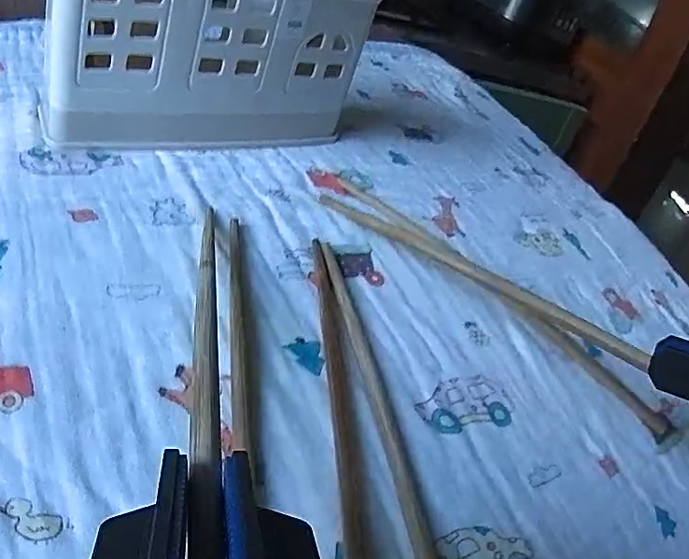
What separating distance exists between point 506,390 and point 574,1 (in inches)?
41.31

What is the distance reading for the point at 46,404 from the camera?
0.560 ft

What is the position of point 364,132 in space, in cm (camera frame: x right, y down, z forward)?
(1.7, -10.7, 41.6)

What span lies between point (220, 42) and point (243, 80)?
0.097 ft

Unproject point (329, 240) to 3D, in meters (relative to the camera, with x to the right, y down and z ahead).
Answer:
(-0.008, -0.020, 0.294)

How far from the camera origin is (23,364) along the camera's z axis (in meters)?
0.178

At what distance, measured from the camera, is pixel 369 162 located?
38.1 cm

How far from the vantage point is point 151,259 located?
0.789 feet

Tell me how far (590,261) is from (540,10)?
0.800 metres

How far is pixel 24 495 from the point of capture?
14.6cm

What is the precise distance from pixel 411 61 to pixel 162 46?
41.0 centimetres

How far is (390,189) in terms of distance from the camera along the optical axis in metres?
0.362

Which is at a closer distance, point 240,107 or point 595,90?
point 240,107

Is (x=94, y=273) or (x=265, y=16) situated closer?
(x=94, y=273)

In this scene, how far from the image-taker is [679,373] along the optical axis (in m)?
0.210

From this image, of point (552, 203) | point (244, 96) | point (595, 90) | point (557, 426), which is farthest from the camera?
point (595, 90)

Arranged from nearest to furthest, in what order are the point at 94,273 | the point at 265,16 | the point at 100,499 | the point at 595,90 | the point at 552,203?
the point at 100,499 < the point at 94,273 < the point at 265,16 < the point at 552,203 < the point at 595,90

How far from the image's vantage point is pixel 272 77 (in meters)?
0.322

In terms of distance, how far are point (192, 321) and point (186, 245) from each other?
46 mm

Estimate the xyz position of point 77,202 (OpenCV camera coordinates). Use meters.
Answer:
(-0.126, -0.039, 0.254)

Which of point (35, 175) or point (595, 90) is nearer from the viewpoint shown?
point (35, 175)

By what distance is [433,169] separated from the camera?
0.412m

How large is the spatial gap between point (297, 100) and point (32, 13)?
0.976 ft
